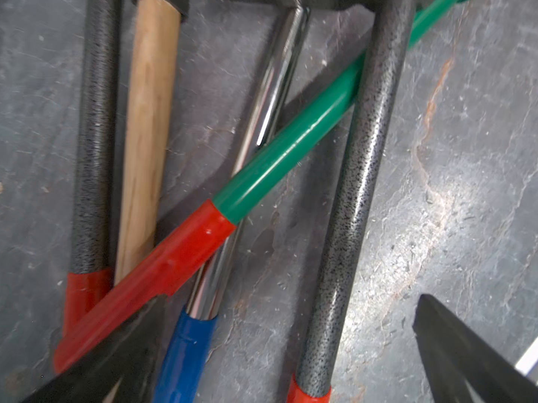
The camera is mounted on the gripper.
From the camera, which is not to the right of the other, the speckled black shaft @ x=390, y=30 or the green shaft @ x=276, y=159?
The green shaft

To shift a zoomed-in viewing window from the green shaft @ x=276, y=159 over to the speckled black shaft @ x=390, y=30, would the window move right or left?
Right

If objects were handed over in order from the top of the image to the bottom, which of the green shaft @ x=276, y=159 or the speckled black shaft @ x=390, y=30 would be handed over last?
The green shaft

